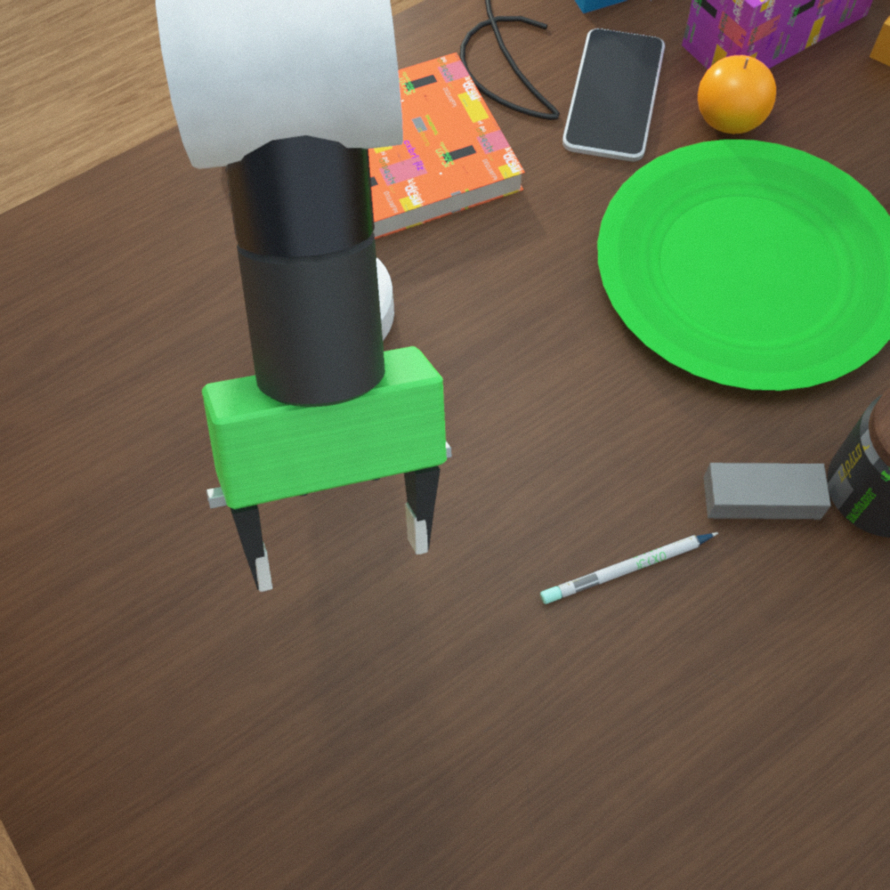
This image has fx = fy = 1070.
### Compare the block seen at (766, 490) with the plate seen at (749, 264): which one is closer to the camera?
block

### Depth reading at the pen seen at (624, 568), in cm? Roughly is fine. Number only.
75

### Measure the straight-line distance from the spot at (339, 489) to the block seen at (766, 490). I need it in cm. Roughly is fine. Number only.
31

